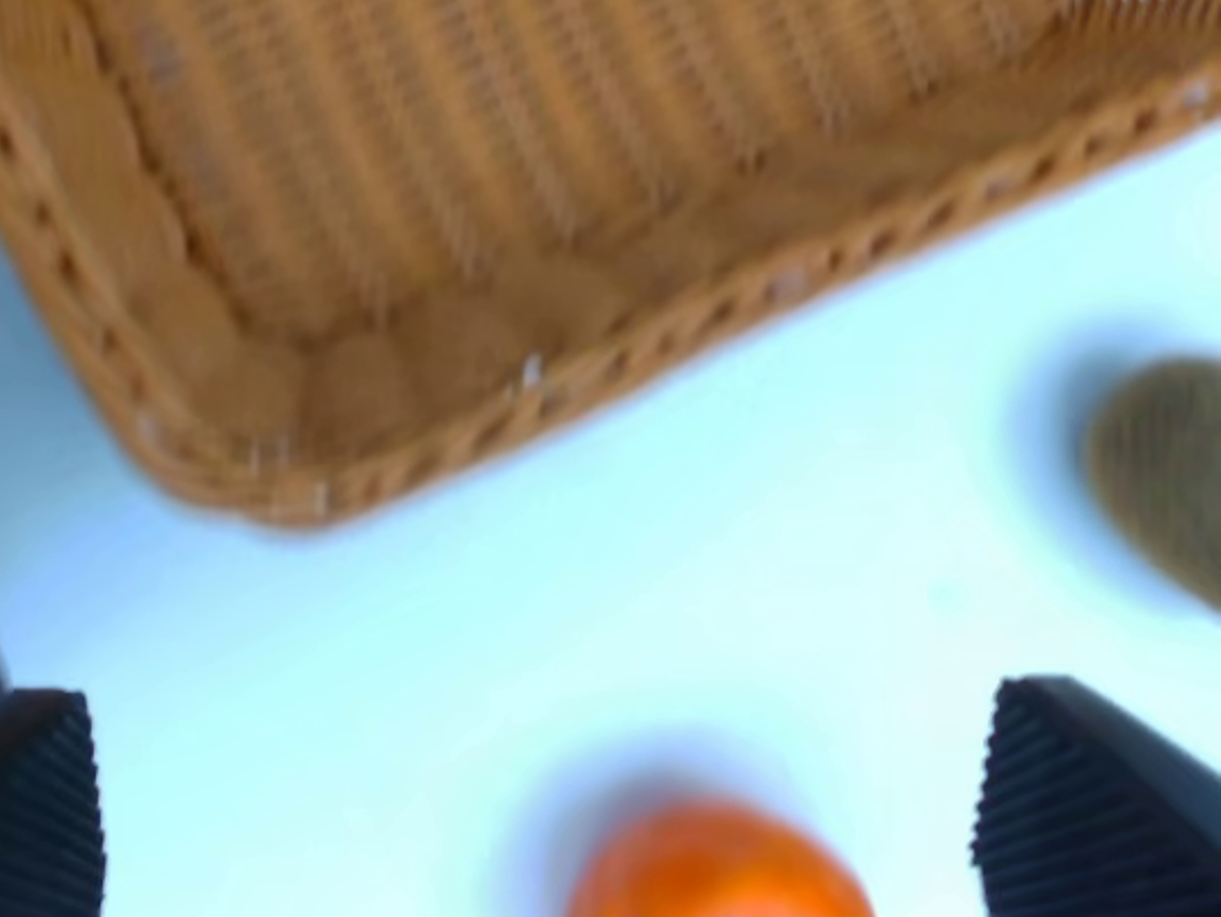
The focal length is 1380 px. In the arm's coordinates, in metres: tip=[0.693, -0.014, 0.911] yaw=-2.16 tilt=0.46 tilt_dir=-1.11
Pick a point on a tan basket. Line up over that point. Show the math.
Tan basket: pixel (380, 147)
Spot straight below the gripper: (302, 519)
Offset right in the picture ≈ 0.016 m
Offset up in the picture ≈ 0.084 m
Picture right, in the arm's axes = (cos(yaw), sin(yaw)) = (cos(-2.16), sin(-2.16)) = (-0.556, -0.831)
Picture up, in the arm's axes = (-sin(yaw), cos(yaw)) = (0.831, -0.556)
Move = offset right × picture right + offset up × picture up = 0.016 × (-0.556, -0.831) + 0.084 × (0.831, -0.556) = (0.061, -0.060) m
Target = tip + move = (0.693, -0.014) + (0.061, -0.060) = (0.754, -0.074) m
Distance to move = √(0.061² + (-0.060)²) = 0.086 m
Already lined up (within 0.02 m)? 0.086 ≥ 0.02, so no
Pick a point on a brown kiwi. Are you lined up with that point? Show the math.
Brown kiwi: pixel (1167, 524)
Spot straight below the gripper: (302, 519)
Offset right in the picture ≈ 0.198 m
Offset up in the picture ≈ -0.003 m
Picture right, in the arm's axes = (cos(yaw), sin(yaw)) = (cos(-2.16), sin(-2.16)) = (-0.556, -0.831)
Picture up, in the arm's axes = (-sin(yaw), cos(yaw)) = (0.831, -0.556)
Move = offset right × picture right + offset up × picture up = 0.198 × (-0.556, -0.831) + (-0.003) × (0.831, -0.556) = (-0.113, -0.163) m
Target = tip + move = (0.693, -0.014) + (-0.113, -0.163) = (0.580, -0.177) m
Distance to move = √((-0.113)² + (-0.163)²) = 0.198 m
Lined up (within 0.02 m)? 0.198 ≥ 0.02, so no
